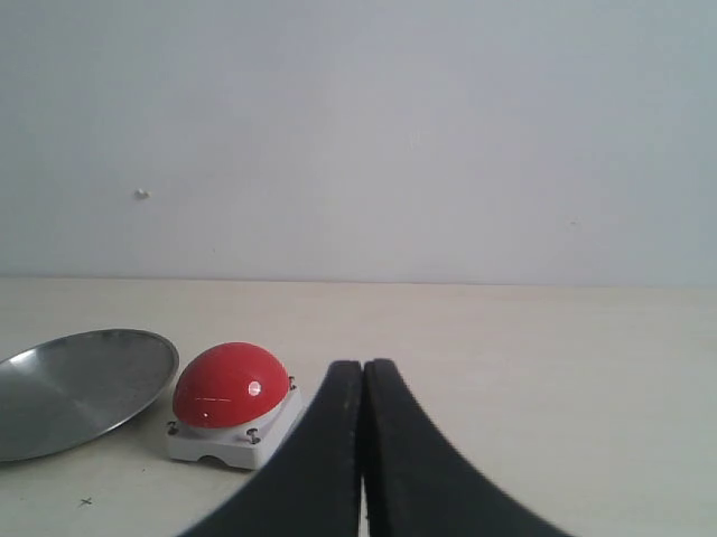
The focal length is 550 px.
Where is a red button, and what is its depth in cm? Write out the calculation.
Pixel: (232, 383)
Edge pixels: (174, 403), (283, 367)
Size in pixels = √((283 - 174)² + (403 - 367)²) = 115 px
Actual size ≈ 8.6 cm
Depth = focal length · actual size / size in pixels = 550 · 8.6 / 115 = 41.1 cm
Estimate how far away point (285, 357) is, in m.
0.565
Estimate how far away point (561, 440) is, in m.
0.428
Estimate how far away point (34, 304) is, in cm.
73.1
